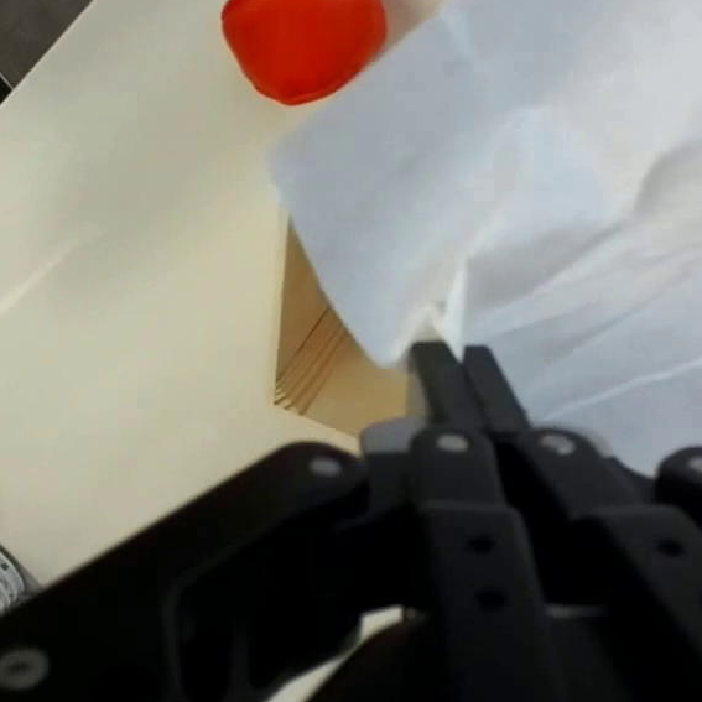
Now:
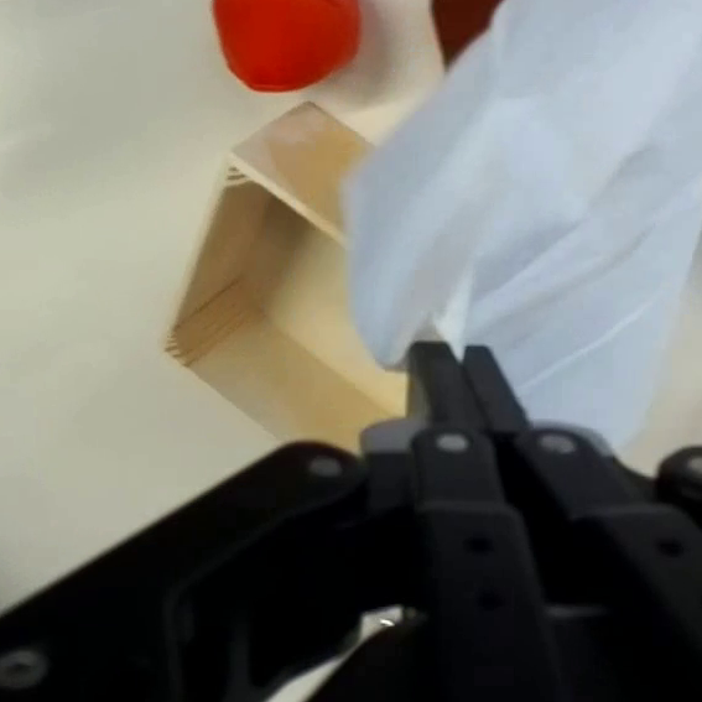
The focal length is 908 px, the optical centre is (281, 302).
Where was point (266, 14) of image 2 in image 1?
[280, 21]
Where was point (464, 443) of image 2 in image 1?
on the gripper
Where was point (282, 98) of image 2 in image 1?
[323, 109]
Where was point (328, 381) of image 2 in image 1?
hidden
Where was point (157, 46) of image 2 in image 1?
[180, 97]
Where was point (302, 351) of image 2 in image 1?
hidden
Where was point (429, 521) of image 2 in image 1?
on the gripper
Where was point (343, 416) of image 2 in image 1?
hidden
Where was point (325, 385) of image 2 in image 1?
hidden
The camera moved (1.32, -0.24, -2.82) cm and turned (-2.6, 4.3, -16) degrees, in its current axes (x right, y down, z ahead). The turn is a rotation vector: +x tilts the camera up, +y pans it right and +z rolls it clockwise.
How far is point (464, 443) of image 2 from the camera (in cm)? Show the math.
In image 1: it moves with the camera, so can't triangulate
Depth by eye ≈ 12.8 cm
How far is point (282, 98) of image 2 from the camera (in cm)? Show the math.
In image 1: (323, 109)
Lens distortion: small
With the camera's turn undone = (323, 109) rotated by (2.6, -4.3, 16) degrees = (313, 76)
Disparity in x = 313 − 282 = 31 px
Pixels from centre = 313 − 281 = 32 px
Depth = (focal length × move right − pixels from centre × move ahead) / disparity = (908 × 1.32 − 32 × (-2.82)) / 31 = (1198.56 − (-90.24)) / 31 = 1288.8 / 31 = 41.6 cm
